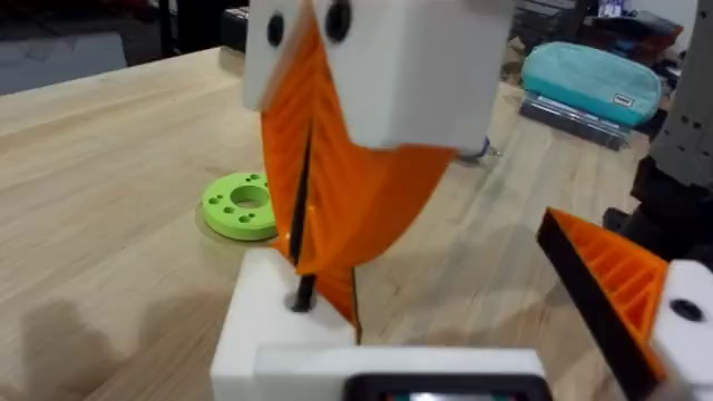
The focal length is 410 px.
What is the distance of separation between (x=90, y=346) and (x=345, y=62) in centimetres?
27.6

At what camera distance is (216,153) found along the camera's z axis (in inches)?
19.02

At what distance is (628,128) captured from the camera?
73.2 centimetres

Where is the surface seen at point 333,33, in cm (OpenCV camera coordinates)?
(-0.6, -4.8, 11.4)

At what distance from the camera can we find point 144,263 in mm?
338

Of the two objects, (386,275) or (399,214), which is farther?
(386,275)

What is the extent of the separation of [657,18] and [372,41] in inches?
70.95

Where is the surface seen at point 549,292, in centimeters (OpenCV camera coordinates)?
(19.6, 8.8, 40.5)

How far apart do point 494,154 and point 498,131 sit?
0.088m

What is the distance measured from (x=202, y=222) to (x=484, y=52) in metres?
0.337

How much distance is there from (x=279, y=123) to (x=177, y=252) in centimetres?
24.3

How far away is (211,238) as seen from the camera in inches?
14.72

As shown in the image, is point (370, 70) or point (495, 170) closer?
point (370, 70)

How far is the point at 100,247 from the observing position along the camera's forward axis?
1.123ft

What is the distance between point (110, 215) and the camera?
14.67 inches

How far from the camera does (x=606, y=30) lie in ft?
4.619

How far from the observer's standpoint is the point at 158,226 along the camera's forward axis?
37.3 centimetres

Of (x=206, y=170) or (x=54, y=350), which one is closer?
(x=54, y=350)

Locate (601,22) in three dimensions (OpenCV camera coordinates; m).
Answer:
(0.859, -0.630, 1.406)

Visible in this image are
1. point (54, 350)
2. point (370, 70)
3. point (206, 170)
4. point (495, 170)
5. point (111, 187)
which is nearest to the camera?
point (370, 70)

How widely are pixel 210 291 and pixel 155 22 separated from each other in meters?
2.998

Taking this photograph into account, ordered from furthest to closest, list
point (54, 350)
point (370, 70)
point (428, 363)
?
point (54, 350), point (370, 70), point (428, 363)

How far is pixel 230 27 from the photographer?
0.731 m
